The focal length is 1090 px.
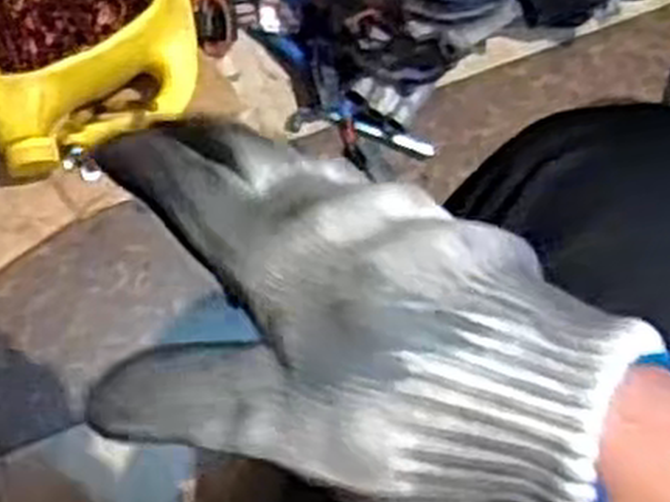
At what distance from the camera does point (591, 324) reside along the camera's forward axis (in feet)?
0.948

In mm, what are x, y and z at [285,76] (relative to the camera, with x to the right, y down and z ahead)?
(-45, -151, 942)

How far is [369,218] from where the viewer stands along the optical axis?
0.980ft

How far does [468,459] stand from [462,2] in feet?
1.981

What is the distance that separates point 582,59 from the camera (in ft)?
3.286

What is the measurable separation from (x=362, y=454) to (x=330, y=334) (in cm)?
2.9

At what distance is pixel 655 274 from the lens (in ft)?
1.389

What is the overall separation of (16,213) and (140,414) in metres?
0.566

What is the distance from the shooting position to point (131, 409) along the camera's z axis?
11.71 inches

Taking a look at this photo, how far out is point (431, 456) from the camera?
27.6cm

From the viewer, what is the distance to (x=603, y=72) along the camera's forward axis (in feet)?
3.286

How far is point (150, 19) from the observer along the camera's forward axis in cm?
81.8

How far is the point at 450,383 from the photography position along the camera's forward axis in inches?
10.78

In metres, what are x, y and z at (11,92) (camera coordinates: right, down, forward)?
(-0.236, -0.115, 0.763)

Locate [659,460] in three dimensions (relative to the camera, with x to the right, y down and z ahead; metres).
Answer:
(0.074, 0.048, 0.282)
